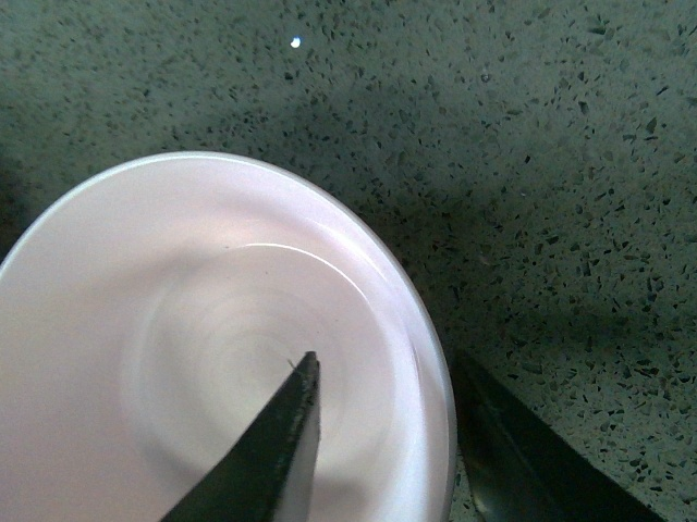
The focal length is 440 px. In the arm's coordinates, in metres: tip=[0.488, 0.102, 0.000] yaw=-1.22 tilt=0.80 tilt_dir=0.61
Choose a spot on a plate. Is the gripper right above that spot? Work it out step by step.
Plate: pixel (166, 294)
Spot straight below the gripper: (397, 365)
Gap right in the picture ≈ -0.072 m
Gap up in the picture ≈ 0.020 m
Picture right, in the arm's axes = (cos(yaw), sin(yaw)) = (cos(-1.22), sin(-1.22)) = (0.344, -0.939)
Picture up, in the arm's axes = (-sin(yaw), cos(yaw)) = (0.939, 0.344)
Move = gap right × picture right + gap up × picture up = -0.072 × (0.344, -0.939) + 0.020 × (0.939, 0.344) = (-0.006, 0.074) m
Target = tip + move = (0.488, 0.102) + (-0.006, 0.074) = (0.482, 0.176) m
Length of the move = √((-0.006)² + 0.074²) = 0.074 m
Lined up (within 0.02 m)? 0.074 ≥ 0.02, so no
